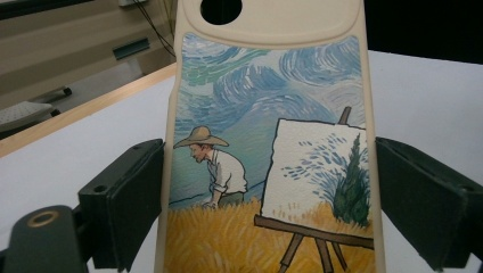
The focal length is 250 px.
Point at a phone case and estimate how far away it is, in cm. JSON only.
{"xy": [272, 207], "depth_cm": 8.0}
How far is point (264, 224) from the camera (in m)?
0.079
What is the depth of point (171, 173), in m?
0.083
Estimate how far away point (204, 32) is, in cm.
9.2
